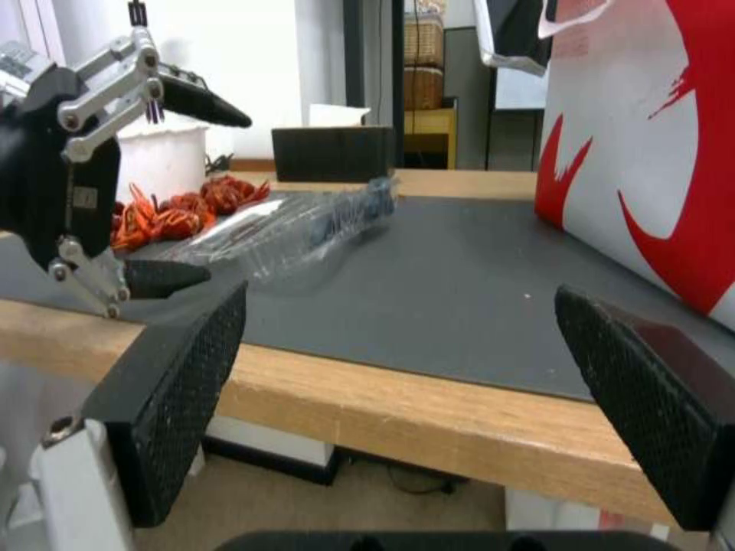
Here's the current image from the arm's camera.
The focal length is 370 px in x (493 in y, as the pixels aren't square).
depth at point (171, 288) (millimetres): 277
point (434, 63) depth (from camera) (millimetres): 2232
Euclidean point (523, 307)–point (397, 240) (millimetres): 164
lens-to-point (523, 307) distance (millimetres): 275
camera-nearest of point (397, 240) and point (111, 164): point (111, 164)
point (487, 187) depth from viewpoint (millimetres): 640
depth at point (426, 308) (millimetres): 278
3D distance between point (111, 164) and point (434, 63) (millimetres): 2285
